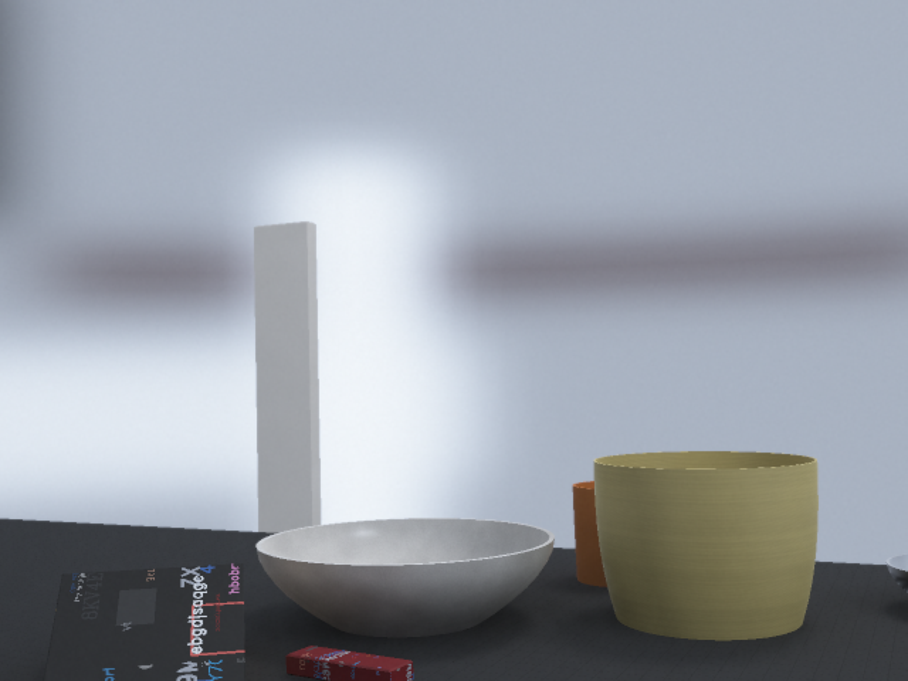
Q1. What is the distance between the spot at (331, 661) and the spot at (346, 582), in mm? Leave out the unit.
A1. 51

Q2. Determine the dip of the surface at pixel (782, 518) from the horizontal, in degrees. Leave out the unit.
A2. 87

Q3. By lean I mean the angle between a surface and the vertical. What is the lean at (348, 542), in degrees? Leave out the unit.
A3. 30

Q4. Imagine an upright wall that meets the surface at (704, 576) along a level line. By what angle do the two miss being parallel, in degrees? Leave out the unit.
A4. 9

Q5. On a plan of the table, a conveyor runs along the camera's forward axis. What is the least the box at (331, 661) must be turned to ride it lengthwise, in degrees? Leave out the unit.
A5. 59

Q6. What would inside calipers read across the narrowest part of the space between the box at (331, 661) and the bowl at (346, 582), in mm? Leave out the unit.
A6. 31

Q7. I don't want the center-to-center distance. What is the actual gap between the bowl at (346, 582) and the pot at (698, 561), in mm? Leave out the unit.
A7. 24

